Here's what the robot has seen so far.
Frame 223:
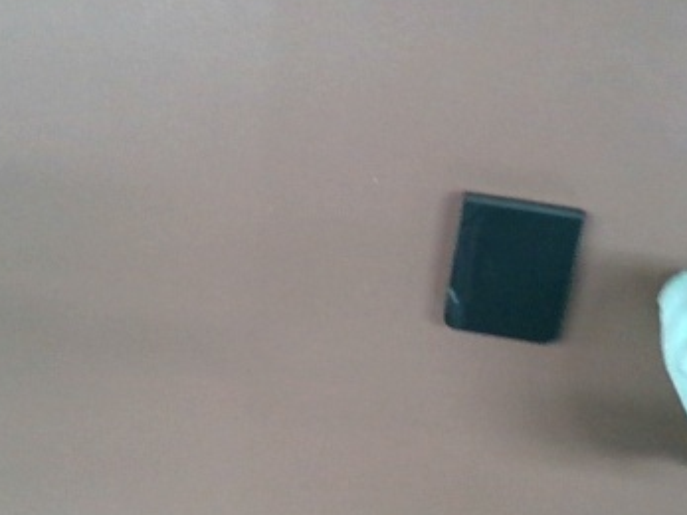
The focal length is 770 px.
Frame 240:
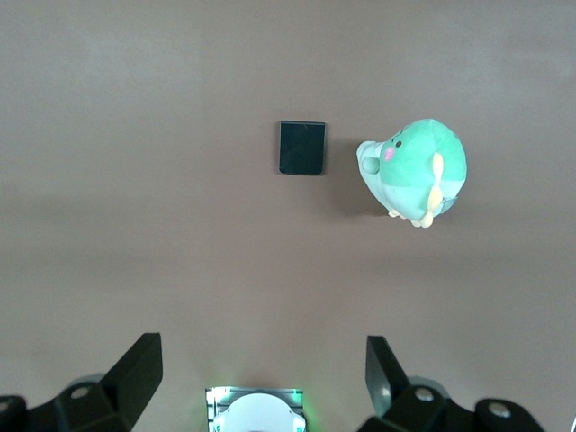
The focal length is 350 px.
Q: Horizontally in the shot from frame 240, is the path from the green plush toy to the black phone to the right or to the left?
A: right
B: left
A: B
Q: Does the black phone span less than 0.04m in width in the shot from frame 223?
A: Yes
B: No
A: B
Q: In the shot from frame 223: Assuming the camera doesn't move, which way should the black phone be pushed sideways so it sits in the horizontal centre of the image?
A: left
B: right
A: A
